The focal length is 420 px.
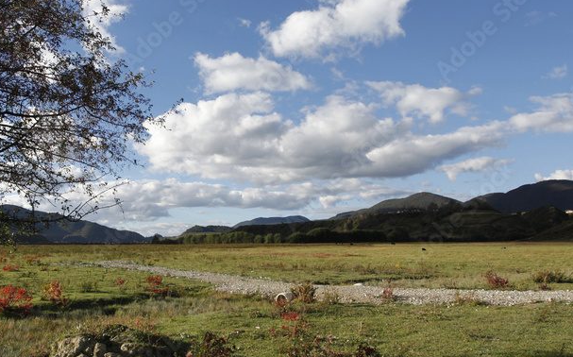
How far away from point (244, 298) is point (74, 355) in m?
12.5

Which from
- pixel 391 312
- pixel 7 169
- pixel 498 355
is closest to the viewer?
pixel 7 169

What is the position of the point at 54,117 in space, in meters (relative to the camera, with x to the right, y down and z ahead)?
(-4.13, -1.08, 7.06)

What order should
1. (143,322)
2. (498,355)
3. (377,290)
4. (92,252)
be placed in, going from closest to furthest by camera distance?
(498,355) → (143,322) → (377,290) → (92,252)

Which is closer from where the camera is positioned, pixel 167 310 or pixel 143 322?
pixel 143 322

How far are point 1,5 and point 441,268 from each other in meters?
39.7

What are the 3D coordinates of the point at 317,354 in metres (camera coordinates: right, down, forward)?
(0.63, 3.88, 9.42)

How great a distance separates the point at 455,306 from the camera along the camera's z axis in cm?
1779

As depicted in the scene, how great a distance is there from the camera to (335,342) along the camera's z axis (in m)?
11.4

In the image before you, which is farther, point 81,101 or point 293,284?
point 293,284

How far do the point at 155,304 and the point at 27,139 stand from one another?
15064 mm

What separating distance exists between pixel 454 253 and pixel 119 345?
61.7 meters

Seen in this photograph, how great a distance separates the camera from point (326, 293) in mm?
20208

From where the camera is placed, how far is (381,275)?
117 feet

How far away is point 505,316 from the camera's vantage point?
1502 cm

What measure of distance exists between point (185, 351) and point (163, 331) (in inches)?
122

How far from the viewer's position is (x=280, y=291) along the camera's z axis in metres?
25.1

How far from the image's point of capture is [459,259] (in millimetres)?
51546

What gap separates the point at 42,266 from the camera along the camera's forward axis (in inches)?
1379

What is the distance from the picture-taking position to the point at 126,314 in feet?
58.4

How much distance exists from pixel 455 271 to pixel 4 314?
33418 millimetres

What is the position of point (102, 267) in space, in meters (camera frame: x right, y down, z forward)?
(-17.92, 8.68, 39.00)

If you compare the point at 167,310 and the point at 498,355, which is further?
the point at 167,310
